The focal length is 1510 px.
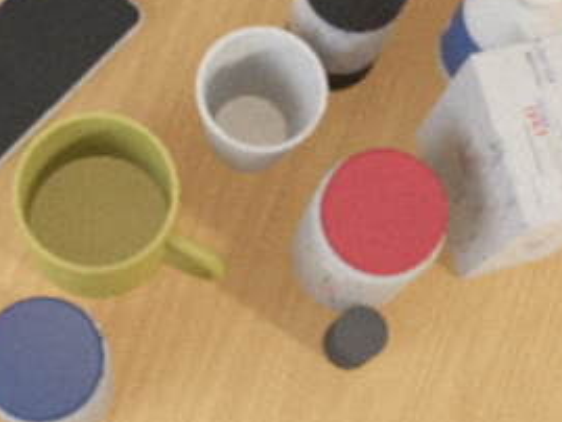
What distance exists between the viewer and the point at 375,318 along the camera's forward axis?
849 millimetres

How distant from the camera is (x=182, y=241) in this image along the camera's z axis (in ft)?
2.695

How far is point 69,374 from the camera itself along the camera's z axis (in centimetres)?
73.4

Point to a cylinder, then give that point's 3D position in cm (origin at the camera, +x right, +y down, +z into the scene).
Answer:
[356,337], at (4.2, 7.0, 84.6)

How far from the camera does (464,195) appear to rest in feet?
2.804

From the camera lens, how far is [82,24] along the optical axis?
3.012 feet

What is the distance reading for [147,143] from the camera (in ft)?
2.736

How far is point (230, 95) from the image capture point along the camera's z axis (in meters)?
0.912

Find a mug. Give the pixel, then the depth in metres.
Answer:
(103, 207), 0.901 metres

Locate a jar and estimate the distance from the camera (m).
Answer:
(368, 228), 0.777 m

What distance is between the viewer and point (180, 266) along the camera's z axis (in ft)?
2.873
